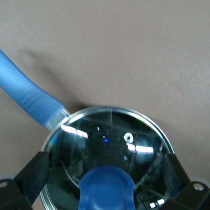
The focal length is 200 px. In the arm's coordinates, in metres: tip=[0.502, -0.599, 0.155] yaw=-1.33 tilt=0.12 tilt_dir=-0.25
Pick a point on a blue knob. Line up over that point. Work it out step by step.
Blue knob: pixel (106, 189)
Going straight down, the gripper lands at: (108, 142)
Offset right in the image: about -0.001 m
Offset up in the image: about -0.034 m
Image right, in the arm's axes = (cos(yaw), sin(yaw)) = (cos(-1.33), sin(-1.33)) = (0.238, -0.971)
Image up, in the arm's axes = (-sin(yaw), cos(yaw)) = (0.971, 0.238)
Move = offset right * image right + offset up * image up = -0.001 * (0.238, -0.971) + (-0.034) * (0.971, 0.238) = (-0.033, -0.007) m
New position = tip + move = (0.502, -0.599) + (-0.033, -0.007) = (0.469, -0.606) m
Distance to move = sqrt((-0.033)^2 + (-0.007)^2) = 0.034 m
Lined up before moving (within 0.02 m)? 0.034 >= 0.02, so no
